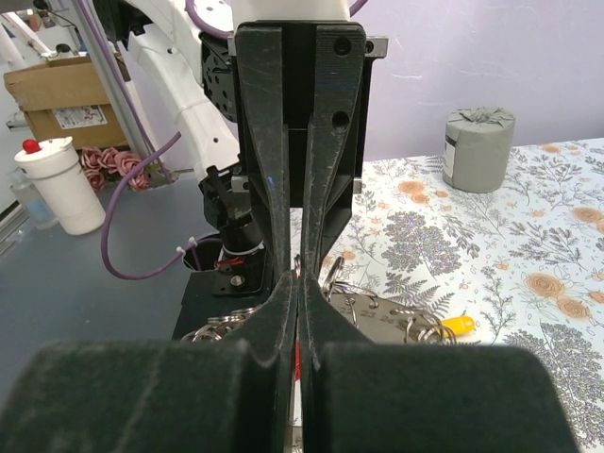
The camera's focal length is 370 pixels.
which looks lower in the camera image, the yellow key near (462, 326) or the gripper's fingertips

The yellow key near (462, 326)

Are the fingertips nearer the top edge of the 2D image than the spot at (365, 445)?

Yes

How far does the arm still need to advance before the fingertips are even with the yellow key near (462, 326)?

Approximately 99 mm

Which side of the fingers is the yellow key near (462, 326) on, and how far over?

Right: 177 mm

